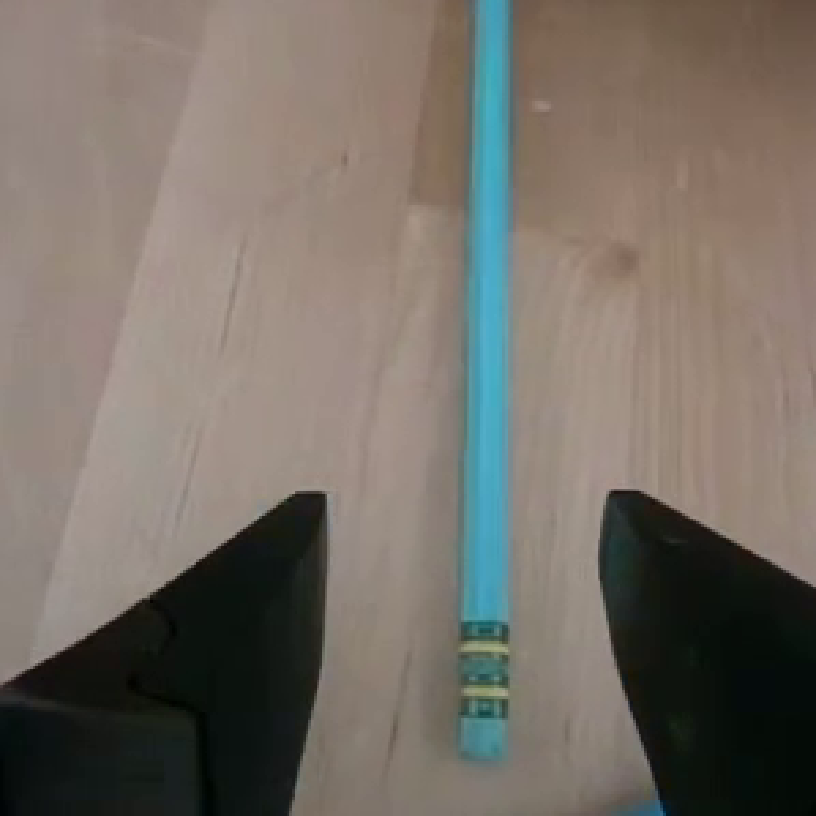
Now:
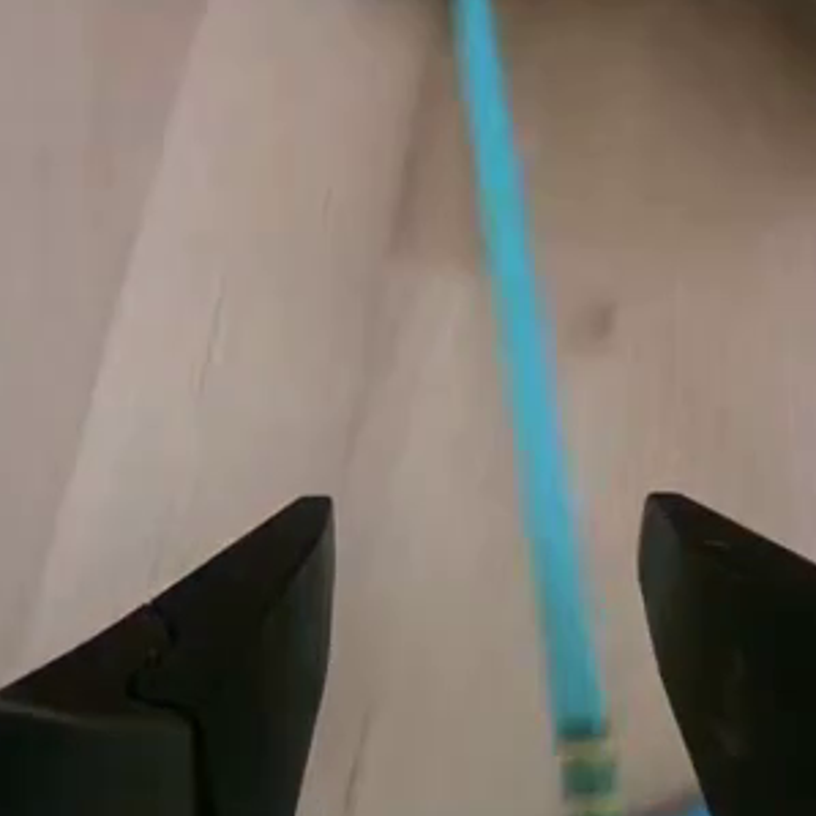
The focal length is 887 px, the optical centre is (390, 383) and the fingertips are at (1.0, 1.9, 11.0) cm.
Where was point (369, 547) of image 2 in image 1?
[392, 512]
